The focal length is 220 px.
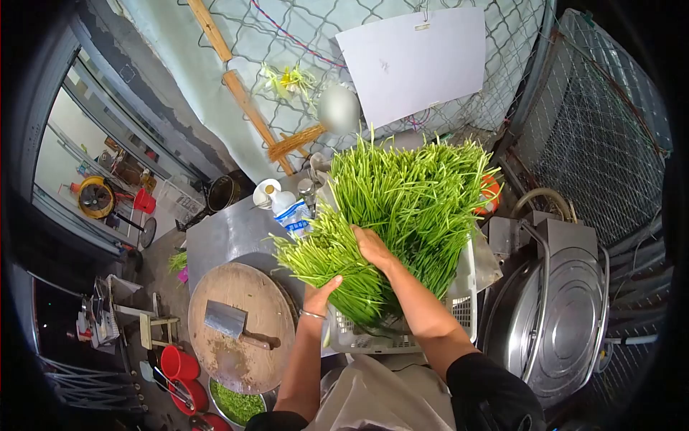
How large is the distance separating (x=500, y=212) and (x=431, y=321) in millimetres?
1432

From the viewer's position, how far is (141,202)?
175.1cm

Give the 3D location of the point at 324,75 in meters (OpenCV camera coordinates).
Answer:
(-0.057, -0.475, 0.679)

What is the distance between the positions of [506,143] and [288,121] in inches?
55.61

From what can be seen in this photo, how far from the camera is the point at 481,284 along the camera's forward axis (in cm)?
58.4

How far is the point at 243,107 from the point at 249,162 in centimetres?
24.8

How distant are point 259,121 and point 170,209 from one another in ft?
4.96

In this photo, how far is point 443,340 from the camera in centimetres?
31.8

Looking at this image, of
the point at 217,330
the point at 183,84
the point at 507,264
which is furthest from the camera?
the point at 507,264

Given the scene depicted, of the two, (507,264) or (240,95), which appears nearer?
(240,95)

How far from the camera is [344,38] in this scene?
1.637 ft

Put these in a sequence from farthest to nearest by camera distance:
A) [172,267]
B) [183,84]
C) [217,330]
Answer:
[172,267] > [217,330] > [183,84]

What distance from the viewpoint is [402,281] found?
414mm

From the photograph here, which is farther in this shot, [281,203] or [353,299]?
[281,203]

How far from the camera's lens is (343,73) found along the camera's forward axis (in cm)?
68.2

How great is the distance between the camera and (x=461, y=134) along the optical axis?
120.1 centimetres

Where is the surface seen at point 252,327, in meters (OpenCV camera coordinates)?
(-0.276, 0.366, 0.586)

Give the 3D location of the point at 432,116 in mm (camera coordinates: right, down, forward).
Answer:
(440, -454, 935)

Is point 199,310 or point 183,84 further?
point 199,310

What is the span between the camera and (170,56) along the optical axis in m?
0.35

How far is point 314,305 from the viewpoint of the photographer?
1.453 ft

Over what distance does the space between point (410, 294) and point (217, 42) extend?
2.622 ft

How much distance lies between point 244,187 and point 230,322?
146.8 centimetres
